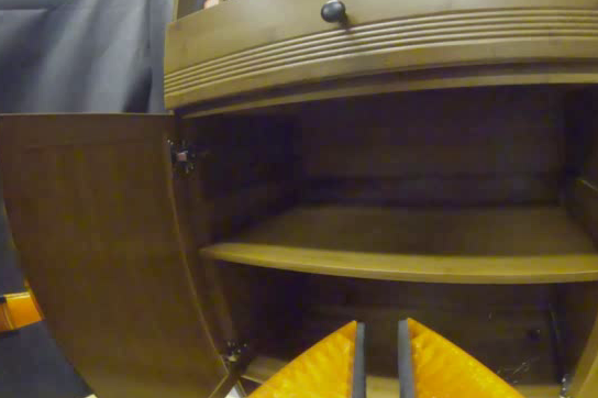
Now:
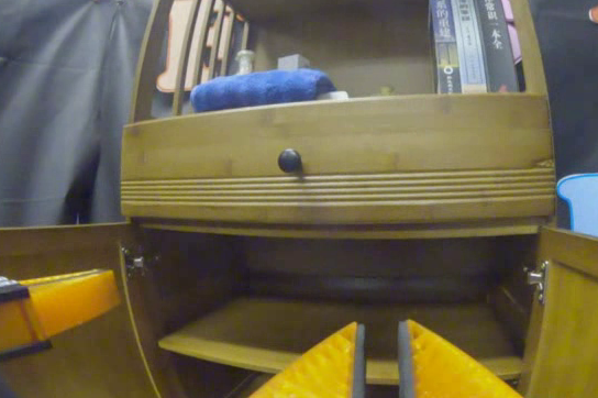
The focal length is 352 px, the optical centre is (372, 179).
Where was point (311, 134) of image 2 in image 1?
out of view
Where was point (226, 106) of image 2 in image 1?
out of view
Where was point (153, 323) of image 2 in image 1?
[198, 229]
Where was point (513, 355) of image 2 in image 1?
[597, 252]
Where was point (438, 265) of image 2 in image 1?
[508, 162]
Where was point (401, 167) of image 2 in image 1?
[456, 8]
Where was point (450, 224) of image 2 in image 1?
[517, 68]
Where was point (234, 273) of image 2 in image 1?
[292, 181]
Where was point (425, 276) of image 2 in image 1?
[495, 175]
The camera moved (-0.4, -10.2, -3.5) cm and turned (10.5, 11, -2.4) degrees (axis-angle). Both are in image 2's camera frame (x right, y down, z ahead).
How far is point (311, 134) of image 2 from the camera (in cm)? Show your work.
Same point in image 1: out of view, so can't triangulate
Depth ~ 36.1 cm
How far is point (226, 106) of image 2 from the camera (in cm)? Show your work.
Same point in image 1: out of view, so can't triangulate
Depth ~ 39.7 cm
